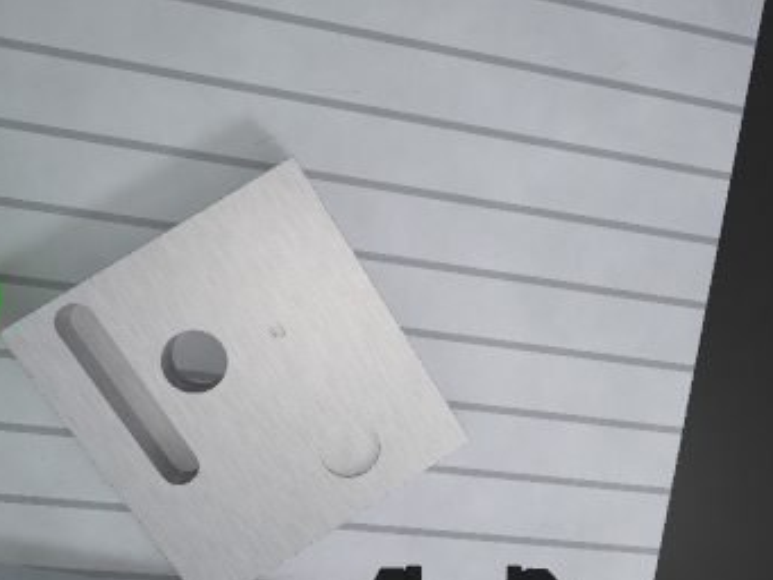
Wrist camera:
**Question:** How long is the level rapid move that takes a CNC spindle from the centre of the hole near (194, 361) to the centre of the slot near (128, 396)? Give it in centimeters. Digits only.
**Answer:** 4.1

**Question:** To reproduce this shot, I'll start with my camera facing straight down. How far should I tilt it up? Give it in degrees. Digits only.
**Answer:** 7

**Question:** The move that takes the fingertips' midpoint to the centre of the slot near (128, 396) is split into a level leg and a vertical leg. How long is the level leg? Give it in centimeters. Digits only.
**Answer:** 13.7

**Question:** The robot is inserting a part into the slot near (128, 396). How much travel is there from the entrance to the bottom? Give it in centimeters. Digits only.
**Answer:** 2.2

